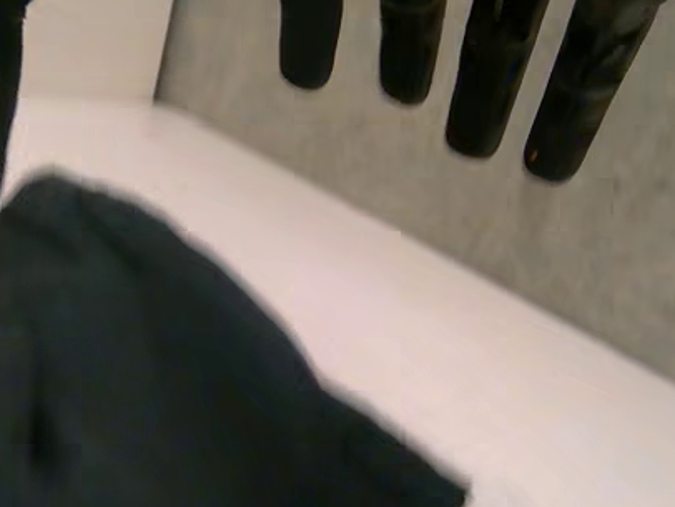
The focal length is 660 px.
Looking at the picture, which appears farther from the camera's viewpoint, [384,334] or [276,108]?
[276,108]

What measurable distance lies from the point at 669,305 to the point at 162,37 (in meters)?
0.758

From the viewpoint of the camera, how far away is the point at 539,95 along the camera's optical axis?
0.703 m

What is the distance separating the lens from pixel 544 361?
63.3 centimetres

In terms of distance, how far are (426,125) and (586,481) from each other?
43.8 cm

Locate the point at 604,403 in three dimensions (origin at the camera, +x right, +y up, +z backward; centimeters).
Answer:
(23.9, -13.5, -59.6)

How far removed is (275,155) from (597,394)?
1.682 ft

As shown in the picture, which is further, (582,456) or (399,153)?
(399,153)

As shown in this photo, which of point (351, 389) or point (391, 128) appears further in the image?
point (391, 128)

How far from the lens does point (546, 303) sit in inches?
28.56

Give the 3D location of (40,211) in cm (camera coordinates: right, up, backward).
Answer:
(-19.3, 2.7, -41.5)

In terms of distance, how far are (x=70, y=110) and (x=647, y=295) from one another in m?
0.742

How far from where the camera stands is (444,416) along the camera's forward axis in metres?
0.519

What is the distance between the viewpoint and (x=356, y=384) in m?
0.526

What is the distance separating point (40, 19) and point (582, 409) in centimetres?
78.9

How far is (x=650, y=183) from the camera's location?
25.90 inches

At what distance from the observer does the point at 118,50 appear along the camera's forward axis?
3.074 feet

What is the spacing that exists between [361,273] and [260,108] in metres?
0.335

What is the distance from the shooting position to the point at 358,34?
0.813 meters

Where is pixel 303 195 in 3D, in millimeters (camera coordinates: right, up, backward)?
(-44, 72, -836)

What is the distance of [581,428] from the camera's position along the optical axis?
0.552 metres
